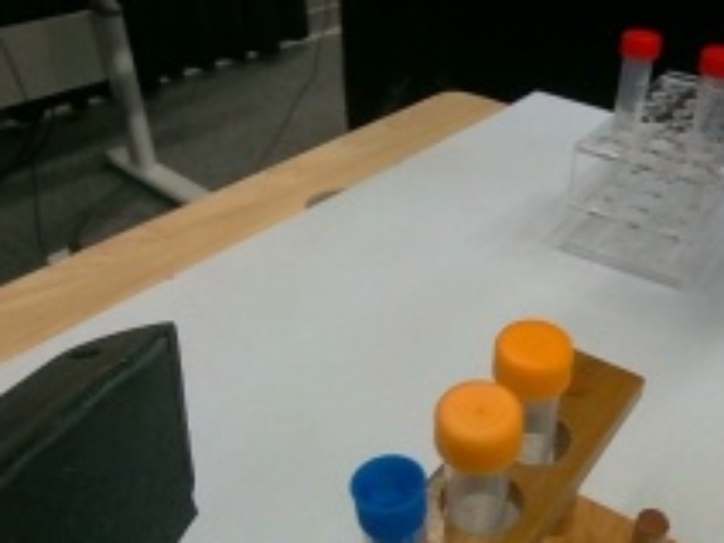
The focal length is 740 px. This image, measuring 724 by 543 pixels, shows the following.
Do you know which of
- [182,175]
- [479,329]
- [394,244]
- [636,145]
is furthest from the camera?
[182,175]

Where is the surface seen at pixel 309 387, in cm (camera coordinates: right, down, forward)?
(-2.5, 5.7, 36.7)

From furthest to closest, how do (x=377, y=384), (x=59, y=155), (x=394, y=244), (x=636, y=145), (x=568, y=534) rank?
(x=59, y=155) → (x=394, y=244) → (x=636, y=145) → (x=377, y=384) → (x=568, y=534)

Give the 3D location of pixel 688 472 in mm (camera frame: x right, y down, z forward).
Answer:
(143, 89, 304)

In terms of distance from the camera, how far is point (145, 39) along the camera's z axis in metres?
2.374

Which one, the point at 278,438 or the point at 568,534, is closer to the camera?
the point at 568,534

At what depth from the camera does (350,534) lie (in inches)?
11.51

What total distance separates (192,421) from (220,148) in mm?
1828

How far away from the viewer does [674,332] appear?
0.386 meters

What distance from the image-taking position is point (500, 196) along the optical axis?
522mm

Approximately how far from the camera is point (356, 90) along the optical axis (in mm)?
1669

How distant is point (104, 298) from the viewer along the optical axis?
474 millimetres

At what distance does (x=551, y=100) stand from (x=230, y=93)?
1894 mm

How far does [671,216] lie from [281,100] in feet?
6.782

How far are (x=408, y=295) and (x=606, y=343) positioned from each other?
11.5 cm

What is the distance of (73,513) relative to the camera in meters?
0.073

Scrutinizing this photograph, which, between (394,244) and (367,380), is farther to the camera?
(394,244)

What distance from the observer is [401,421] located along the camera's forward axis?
1.127 feet

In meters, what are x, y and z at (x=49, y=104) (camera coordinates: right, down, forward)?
(-0.850, -0.458, 2.253)

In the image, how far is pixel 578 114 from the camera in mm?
645

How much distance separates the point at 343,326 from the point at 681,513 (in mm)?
198

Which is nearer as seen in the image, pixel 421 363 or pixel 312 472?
pixel 312 472

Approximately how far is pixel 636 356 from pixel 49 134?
82.51 inches
